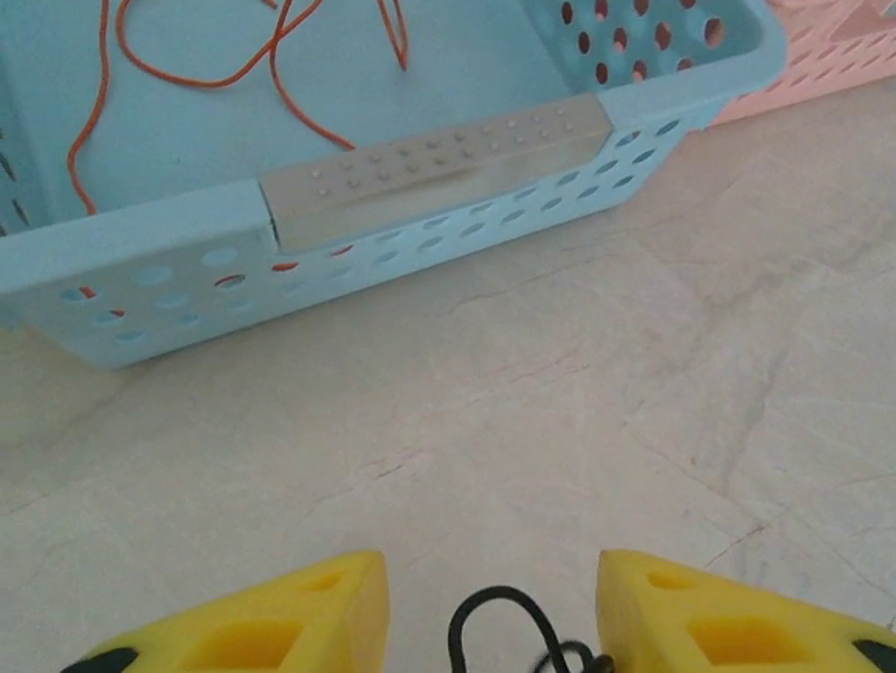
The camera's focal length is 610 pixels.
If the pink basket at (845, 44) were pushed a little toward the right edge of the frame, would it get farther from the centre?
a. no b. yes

b

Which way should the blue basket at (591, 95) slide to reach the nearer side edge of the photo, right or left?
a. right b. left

a

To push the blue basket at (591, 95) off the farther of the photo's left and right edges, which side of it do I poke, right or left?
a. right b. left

a

